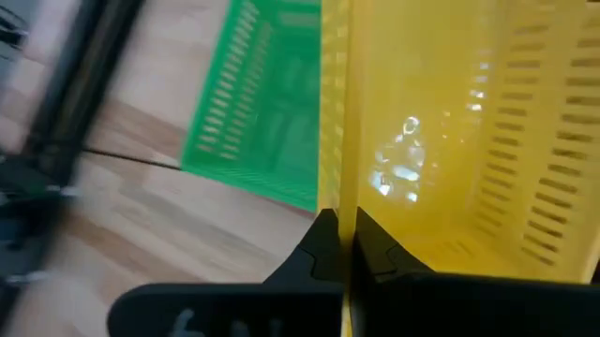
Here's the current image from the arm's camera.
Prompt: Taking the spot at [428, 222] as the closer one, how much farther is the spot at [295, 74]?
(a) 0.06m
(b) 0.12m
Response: (a)

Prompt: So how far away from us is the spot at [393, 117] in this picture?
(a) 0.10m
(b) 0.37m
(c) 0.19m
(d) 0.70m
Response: (c)

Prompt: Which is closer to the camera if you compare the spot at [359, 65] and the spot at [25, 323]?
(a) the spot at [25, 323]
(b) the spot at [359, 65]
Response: (b)

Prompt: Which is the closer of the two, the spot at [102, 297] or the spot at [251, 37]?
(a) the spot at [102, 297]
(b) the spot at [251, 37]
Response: (b)

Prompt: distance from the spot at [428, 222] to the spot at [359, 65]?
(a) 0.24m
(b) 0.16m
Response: (b)

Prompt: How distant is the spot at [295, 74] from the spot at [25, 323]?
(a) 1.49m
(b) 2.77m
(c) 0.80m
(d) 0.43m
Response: (d)

